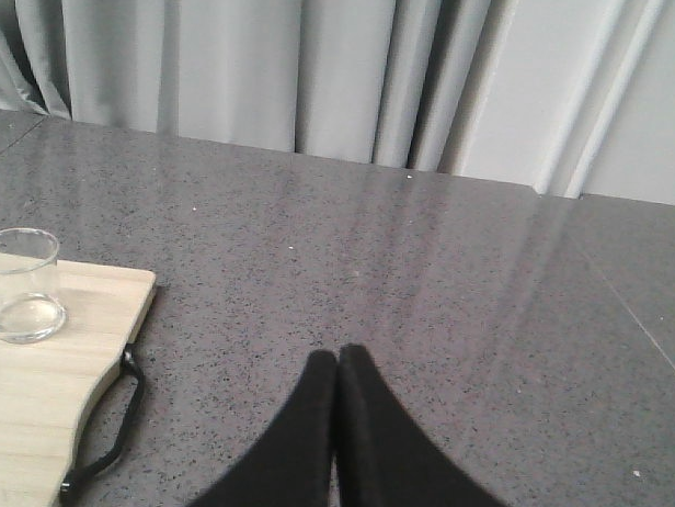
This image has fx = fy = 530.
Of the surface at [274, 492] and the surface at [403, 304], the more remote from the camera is the surface at [403, 304].
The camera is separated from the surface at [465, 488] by 67 millimetres.
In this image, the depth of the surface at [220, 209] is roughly 581 millimetres.
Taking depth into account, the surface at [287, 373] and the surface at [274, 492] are 336 millimetres apart.
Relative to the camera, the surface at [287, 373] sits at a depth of 395 millimetres.
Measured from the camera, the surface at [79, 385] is 334 millimetres away.
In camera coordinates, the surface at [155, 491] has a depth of 305 millimetres.
